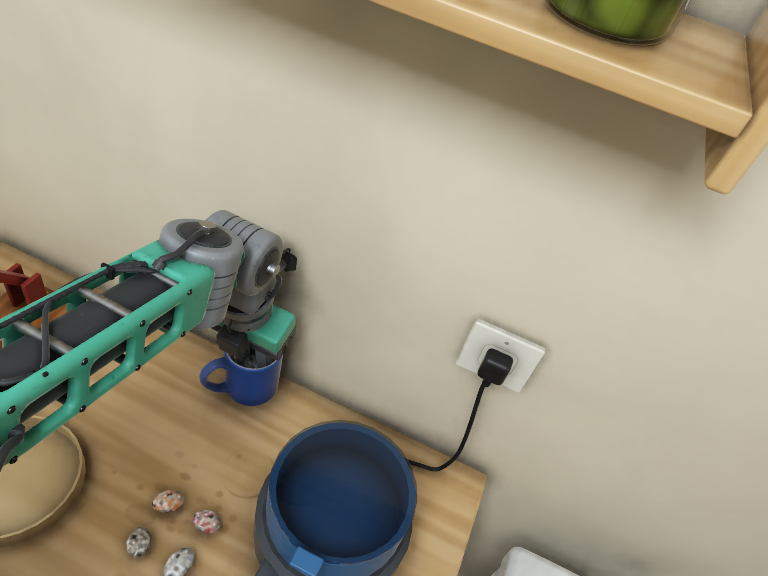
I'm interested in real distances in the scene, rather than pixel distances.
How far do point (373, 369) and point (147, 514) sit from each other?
0.33 meters

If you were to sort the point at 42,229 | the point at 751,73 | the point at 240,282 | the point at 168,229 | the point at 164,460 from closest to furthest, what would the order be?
the point at 751,73 → the point at 168,229 → the point at 240,282 → the point at 164,460 → the point at 42,229

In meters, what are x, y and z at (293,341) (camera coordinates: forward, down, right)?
(0.847, 0.076, -0.128)

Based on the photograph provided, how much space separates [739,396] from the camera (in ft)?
1.99

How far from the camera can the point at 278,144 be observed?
631 mm

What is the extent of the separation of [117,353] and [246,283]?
0.555 feet

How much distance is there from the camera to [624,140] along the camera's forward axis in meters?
0.49

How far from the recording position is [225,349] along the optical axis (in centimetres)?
73.3

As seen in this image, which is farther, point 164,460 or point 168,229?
point 164,460

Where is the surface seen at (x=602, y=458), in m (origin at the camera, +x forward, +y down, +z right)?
(0.750, 0.213, 0.273)

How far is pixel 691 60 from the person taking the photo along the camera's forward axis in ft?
1.17

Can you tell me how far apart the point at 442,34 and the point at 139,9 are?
12.33 inches

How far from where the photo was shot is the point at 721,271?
52.9cm

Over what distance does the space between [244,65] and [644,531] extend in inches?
30.25

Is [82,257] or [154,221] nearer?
[154,221]

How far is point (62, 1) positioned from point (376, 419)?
2.126 ft

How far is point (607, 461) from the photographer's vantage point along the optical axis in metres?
0.75

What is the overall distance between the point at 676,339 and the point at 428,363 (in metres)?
0.29

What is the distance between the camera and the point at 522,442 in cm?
79.2

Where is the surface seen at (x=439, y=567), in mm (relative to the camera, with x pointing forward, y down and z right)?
(761, 355, 70)

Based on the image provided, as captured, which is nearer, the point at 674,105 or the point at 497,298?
the point at 674,105

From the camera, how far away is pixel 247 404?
855 millimetres

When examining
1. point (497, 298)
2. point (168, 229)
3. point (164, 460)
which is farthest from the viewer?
point (164, 460)
